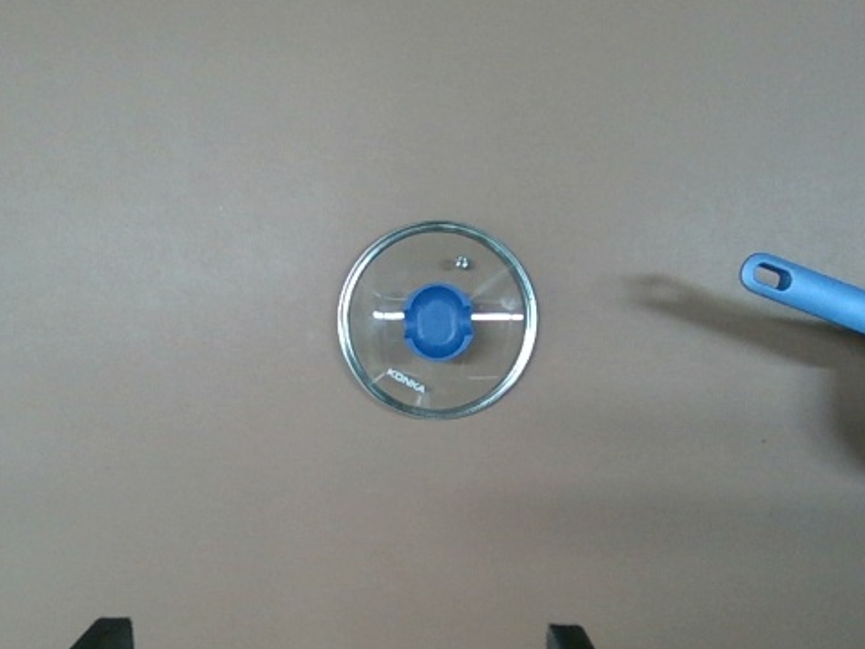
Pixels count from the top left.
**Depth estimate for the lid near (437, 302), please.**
56.1 cm.

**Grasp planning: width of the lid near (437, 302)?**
17.3 cm.

